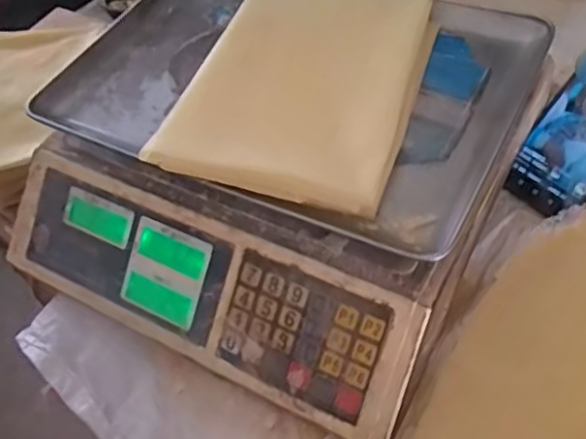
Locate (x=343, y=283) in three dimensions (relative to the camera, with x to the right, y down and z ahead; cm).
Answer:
(3.1, 3.9, 38.7)

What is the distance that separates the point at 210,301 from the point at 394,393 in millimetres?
136

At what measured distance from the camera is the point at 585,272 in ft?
1.511

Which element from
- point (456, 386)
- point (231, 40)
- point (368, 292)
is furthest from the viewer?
point (231, 40)

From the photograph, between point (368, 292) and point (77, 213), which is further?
point (77, 213)

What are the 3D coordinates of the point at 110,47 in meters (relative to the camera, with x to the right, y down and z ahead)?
(-0.150, -0.142, 0.519)

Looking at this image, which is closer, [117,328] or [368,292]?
[368,292]

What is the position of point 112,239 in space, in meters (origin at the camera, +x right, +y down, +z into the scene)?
(-0.134, 0.015, 0.472)

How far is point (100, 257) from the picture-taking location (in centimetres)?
47.8

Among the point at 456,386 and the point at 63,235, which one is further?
the point at 63,235

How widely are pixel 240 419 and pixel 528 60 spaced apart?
0.315 m

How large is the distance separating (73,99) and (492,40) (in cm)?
32.1

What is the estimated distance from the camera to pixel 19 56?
0.707m

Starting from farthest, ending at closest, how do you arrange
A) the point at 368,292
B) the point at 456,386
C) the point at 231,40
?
1. the point at 231,40
2. the point at 456,386
3. the point at 368,292

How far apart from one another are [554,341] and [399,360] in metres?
0.132

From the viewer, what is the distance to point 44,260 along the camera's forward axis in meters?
0.499

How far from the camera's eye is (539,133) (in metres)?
0.513

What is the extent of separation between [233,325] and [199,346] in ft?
0.109

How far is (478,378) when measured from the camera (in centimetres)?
42.2

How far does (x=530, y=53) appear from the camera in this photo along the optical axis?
0.437 m

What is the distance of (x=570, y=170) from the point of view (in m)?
0.493

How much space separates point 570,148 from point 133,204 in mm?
344

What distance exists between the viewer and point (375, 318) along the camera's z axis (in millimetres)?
378
